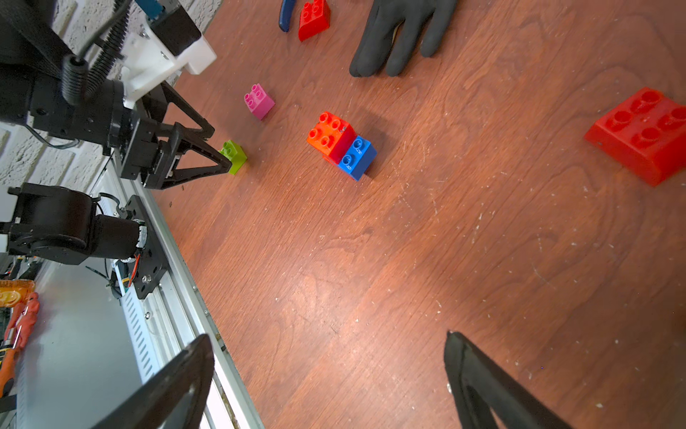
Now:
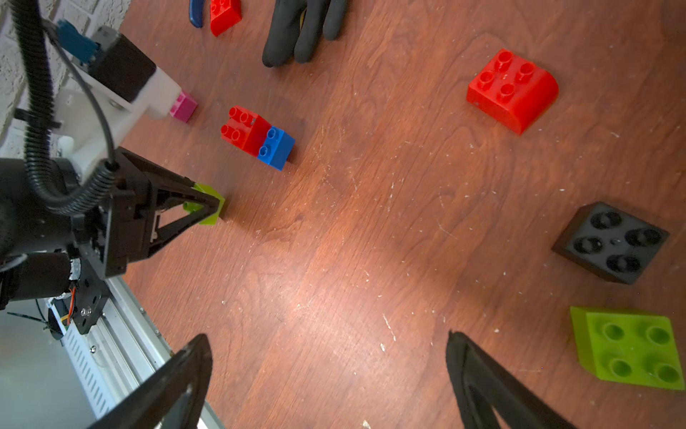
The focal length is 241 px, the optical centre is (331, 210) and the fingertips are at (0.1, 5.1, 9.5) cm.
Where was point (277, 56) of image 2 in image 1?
[368, 67]
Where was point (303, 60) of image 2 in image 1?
[394, 74]
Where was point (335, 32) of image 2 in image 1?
[433, 49]
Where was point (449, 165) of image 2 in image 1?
[554, 206]
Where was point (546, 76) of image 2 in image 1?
out of view
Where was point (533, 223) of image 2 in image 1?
[663, 291]
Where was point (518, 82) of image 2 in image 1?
[664, 127]
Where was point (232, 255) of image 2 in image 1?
[291, 255]
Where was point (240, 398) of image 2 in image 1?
[283, 400]
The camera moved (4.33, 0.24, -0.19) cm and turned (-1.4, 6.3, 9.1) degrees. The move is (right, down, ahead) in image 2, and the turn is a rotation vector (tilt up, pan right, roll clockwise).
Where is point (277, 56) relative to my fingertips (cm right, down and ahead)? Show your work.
In image 1: (368, 67)
Lens distortion: small
With the camera's turn undone = (368, 67) rotated by (1.4, -6.3, -9.1) degrees = (318, 58)
Parallax in x = 318 - 277 = 41 px
Pixels from centre = 318 - 331 = -13 px
Depth = (focal length × move right - pixels from centre × move ahead) / parallax = (241 × 4.33 - (-13) × (-0.19)) / 41 = (1043.53 - 2.47) / 41 = 1041.06 / 41 = 25.4 cm
Right of the camera ≈ -5.6 cm
Down from the camera ≈ -15.1 cm
From the fingertips = (right, down, depth) - fingertips = (-5.6, -15.1, 25.4) - (0.1, 5.1, 9.5) = (-5.7, -20.2, 15.9) cm
Would closing now pinch that exact spot? no
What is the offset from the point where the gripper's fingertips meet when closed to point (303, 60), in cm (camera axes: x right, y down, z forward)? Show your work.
In image 1: (394, 74)
Lens distortion: small
With the camera's turn undone = (394, 74) rotated by (1.4, -6.3, -9.1) degrees = (345, 62)
Parallax in x = 345 - 303 = 42 px
Pixels from centre = 345 - 331 = 14 px
Depth = (focal length × move right - pixels from centre × move ahead) / parallax = (241 × 4.33 - 14 × (-0.19)) / 42 = (1043.53 - (-2.66)) / 42 = 1046.19 / 42 = 24.9 cm
Right of the camera ≈ -2.8 cm
Down from the camera ≈ -14.5 cm
From the fingertips = (right, down, depth) - fingertips = (-2.8, -14.5, 24.9) - (0.1, 5.1, 9.5) = (-2.9, -19.6, 15.4) cm
Would closing now pinch that exact spot? no
